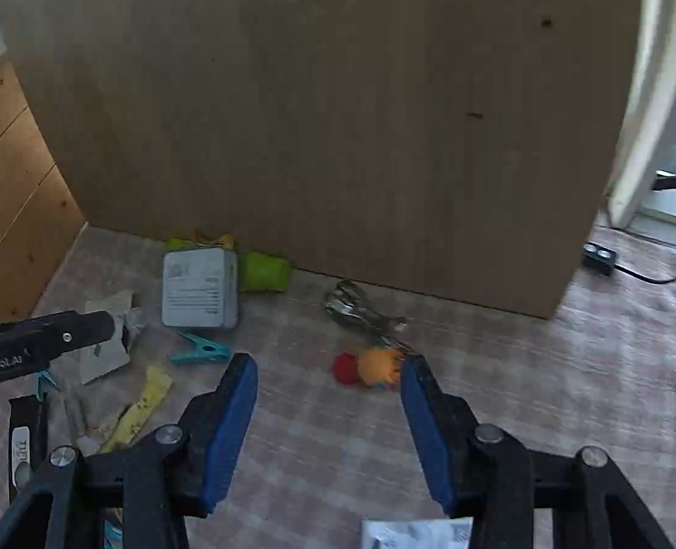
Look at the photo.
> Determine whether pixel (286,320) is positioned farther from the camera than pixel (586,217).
Yes.
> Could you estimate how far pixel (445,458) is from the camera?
About 2.8 inches.
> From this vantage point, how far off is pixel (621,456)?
About 7.4 inches.
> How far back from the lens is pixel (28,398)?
About 11.4 inches.
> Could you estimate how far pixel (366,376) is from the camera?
About 9.8 inches.
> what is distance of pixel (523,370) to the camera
About 9.5 inches.
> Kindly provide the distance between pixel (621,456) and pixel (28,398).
About 21.7 inches.
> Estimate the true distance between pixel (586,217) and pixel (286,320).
About 9.1 inches.
